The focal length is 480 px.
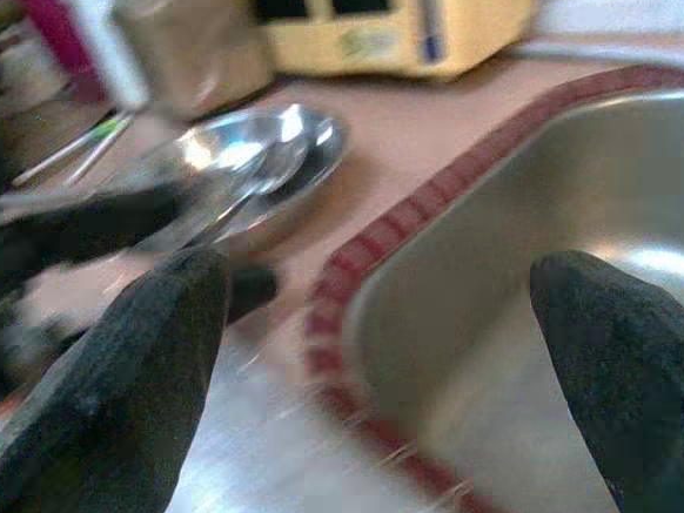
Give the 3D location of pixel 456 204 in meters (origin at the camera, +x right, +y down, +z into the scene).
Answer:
(0.065, -0.030, 0.270)

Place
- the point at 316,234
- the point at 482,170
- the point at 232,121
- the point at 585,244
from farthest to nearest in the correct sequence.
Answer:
1. the point at 585,244
2. the point at 232,121
3. the point at 482,170
4. the point at 316,234

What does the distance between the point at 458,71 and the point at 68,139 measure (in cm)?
41.8

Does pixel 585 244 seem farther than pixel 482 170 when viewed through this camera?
Yes

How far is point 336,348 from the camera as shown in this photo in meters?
0.20

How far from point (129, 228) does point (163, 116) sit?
352 millimetres

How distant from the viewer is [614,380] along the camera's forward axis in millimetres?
75

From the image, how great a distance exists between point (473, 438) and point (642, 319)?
0.26 metres

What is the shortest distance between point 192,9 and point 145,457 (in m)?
0.41

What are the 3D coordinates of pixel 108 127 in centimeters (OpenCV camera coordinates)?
(-24.5, -13.5, 48.8)

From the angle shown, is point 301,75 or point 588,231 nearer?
point 588,231

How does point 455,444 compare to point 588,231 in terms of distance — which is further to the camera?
point 588,231

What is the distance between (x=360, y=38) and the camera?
0.37 meters

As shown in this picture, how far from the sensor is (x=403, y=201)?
0.26m

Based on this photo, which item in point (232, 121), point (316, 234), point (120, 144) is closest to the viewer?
point (316, 234)

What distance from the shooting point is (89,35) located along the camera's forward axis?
0.51 metres

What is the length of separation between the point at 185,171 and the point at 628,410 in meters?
0.30

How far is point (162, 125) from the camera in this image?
1.581ft

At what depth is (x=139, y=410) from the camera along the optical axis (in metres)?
0.06

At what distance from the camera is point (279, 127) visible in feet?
1.04

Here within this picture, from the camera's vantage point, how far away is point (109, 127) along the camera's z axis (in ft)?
1.60

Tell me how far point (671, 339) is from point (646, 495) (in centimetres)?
2.3

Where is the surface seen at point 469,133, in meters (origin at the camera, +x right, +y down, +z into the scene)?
(0.084, -0.081, 0.309)
